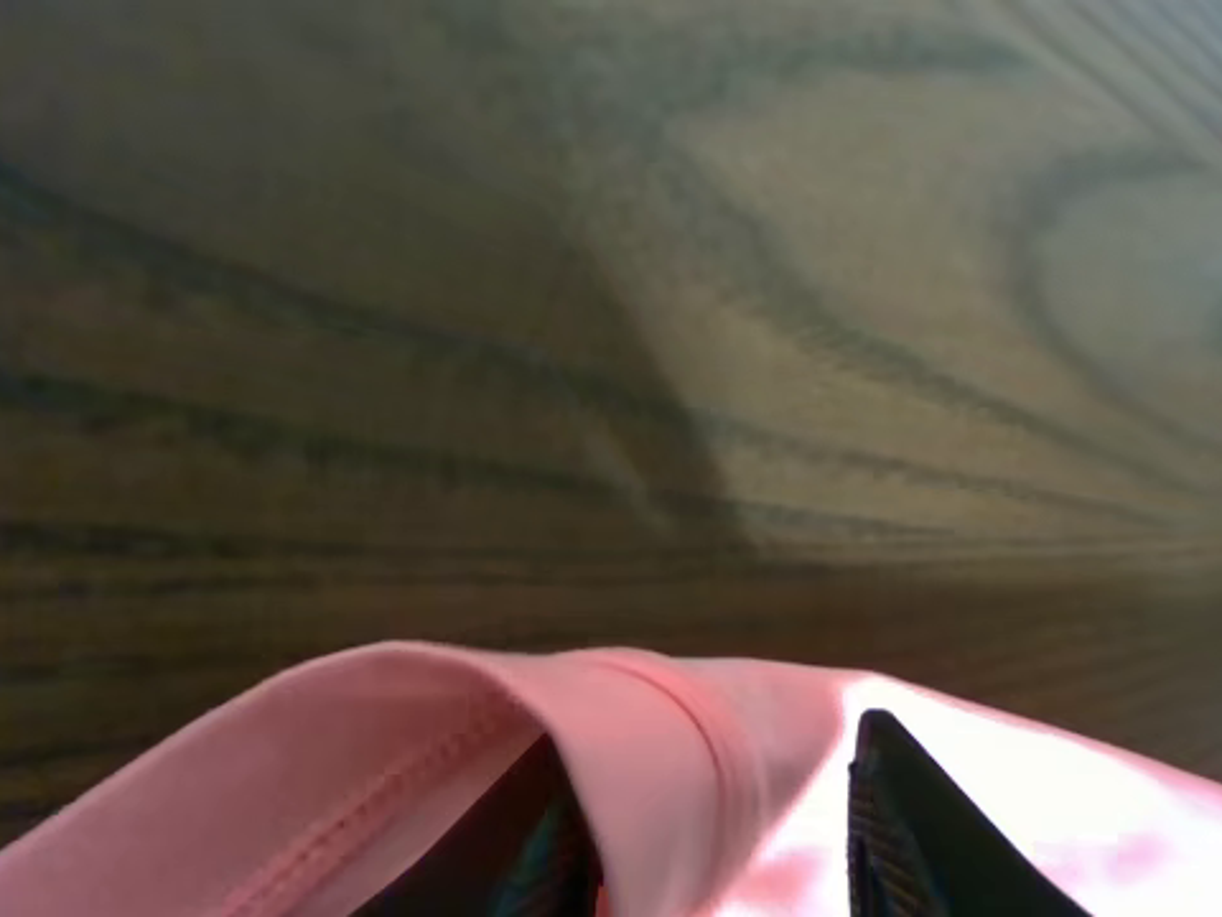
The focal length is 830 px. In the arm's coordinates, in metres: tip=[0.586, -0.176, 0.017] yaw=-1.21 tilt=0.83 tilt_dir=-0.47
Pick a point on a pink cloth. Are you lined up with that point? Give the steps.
Pink cloth: pixel (283, 806)
Spot straight below the gripper: (616, 719)
Offset right in the image ≈ -0.042 m
Offset up in the image ≈ -0.002 m
Image right, in the arm's axes = (cos(yaw), sin(yaw)) = (cos(-1.21), sin(-1.21)) = (0.353, -0.936)
Image up, in the arm's axes = (-sin(yaw), cos(yaw)) = (0.936, 0.353)
Move = offset right · image right + offset up · image up = -0.042 · (0.353, -0.936) + (-0.002) · (0.936, 0.353) = (-0.017, 0.039) m
Goal = tip + move = (0.586, -0.176) + (-0.017, 0.039) = (0.569, -0.137) m
Distance to move = √((-0.017)² + 0.039²) = 0.043 m
Lined up (within 0.02 m)? 0.043 ≥ 0.02, so no
